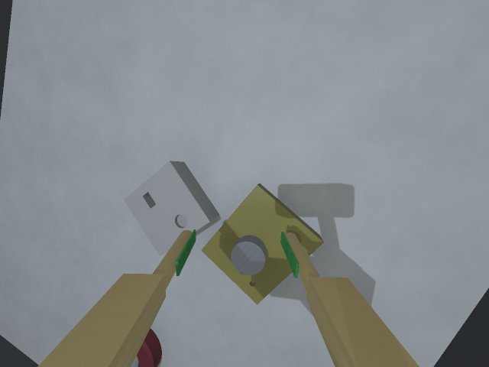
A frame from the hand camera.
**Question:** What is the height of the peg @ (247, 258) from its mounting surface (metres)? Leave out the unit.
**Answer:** 0.017

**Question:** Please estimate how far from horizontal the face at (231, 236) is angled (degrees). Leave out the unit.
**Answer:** 0

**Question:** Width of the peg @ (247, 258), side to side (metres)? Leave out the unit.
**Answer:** 0.037

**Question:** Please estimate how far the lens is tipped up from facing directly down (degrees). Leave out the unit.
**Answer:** 14

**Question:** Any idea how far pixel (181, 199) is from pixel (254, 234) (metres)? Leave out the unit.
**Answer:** 0.095

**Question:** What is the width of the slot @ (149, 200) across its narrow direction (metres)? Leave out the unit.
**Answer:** 0.010

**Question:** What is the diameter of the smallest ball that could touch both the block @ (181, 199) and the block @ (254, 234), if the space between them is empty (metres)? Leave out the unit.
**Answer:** 0.013

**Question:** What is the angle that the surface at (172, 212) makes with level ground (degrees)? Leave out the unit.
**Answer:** 1

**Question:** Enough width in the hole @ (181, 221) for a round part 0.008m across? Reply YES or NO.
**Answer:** YES

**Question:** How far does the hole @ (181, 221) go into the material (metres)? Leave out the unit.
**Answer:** 0.005

